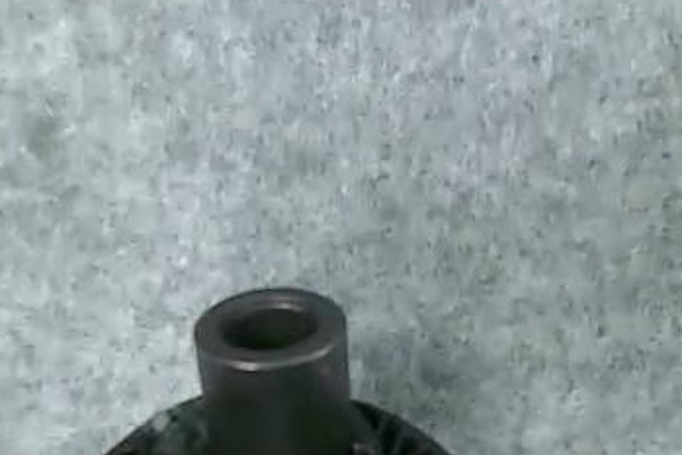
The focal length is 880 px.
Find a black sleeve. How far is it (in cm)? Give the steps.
Pixel: (276, 426)
Opposite edges: (213, 446), (356, 423)
Apparent size = √((356 - 213)² + (446 - 423)²) = 145 px
Actual size ≈ 1.9 cm
Distance from the camera = focal length · actual size / apparent size = 880 · 1.9 / 145 = 11.5 cm
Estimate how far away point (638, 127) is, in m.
0.14
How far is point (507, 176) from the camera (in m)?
0.14
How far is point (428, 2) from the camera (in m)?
0.14
